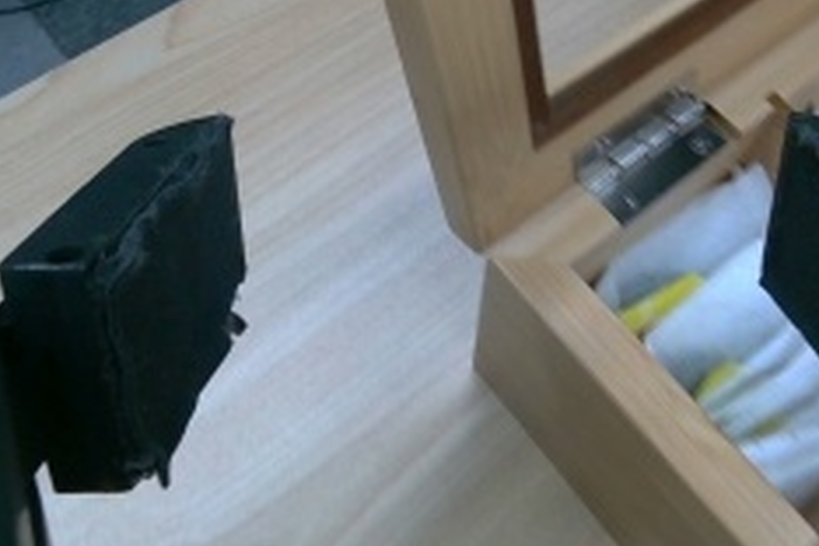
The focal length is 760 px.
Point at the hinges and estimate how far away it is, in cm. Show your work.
Location: (642, 141)
Endpoints: (628, 124), (677, 183)
Apparent span = √((677 − 628)² + (183 − 124)²) = 77 px
Physical span ≈ 1.7 cm
Distance from the camera = focal length × physical span / apparent span = 760 × 1.7 / 77 = 16.8 cm
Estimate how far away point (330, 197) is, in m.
0.25
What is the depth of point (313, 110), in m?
0.27
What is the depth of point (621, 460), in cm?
15.9
